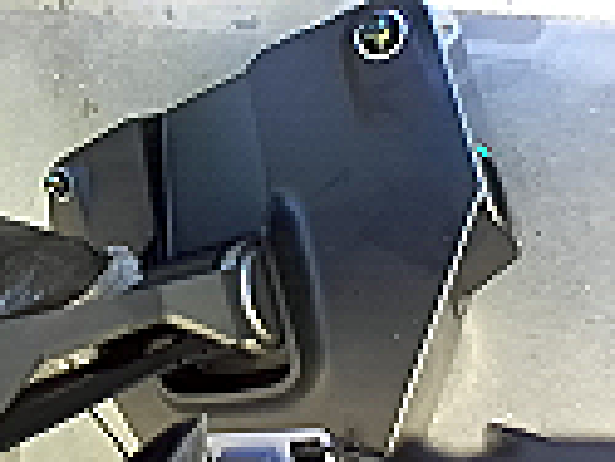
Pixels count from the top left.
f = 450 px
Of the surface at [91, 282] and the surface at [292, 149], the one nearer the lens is the surface at [91, 282].
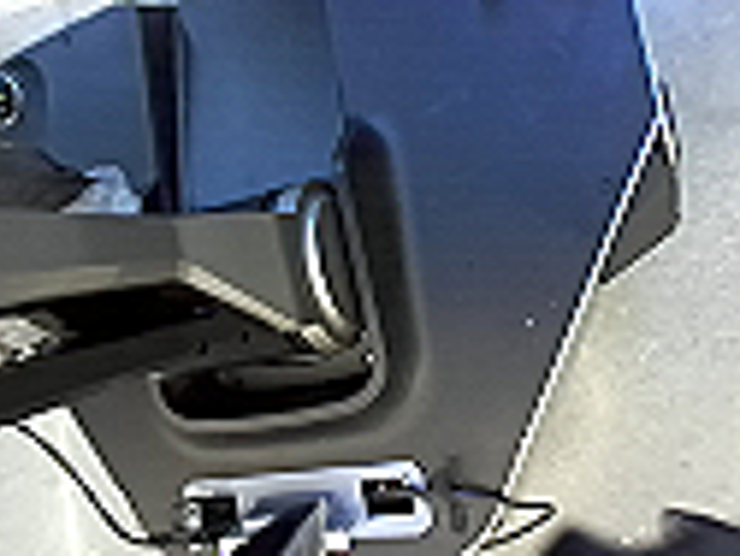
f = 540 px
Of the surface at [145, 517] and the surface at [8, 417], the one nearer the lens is the surface at [8, 417].
